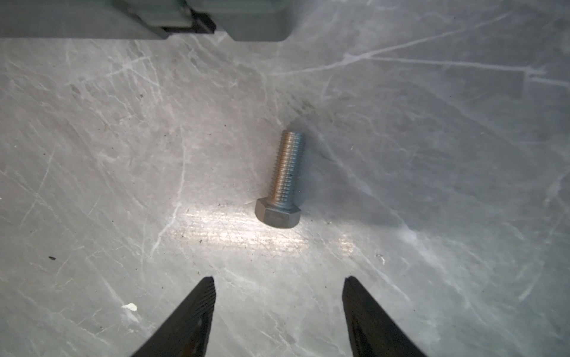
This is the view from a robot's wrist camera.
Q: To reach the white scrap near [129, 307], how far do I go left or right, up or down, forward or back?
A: 12.0 cm left / 7.7 cm down / 3.9 cm forward
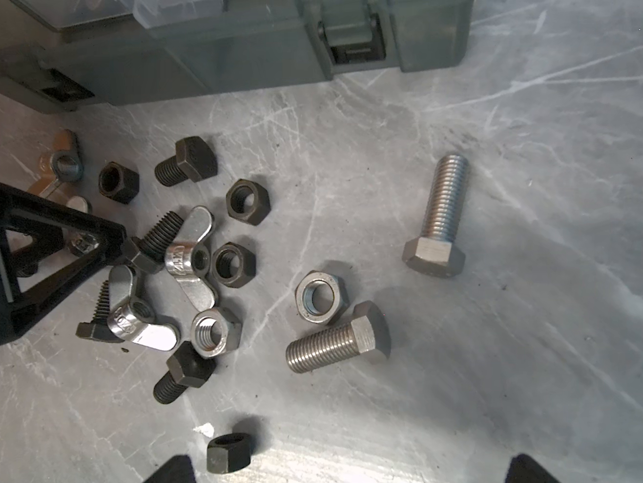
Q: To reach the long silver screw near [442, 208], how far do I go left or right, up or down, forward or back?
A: 4.3 cm right / 5.0 cm up / 8.2 cm forward
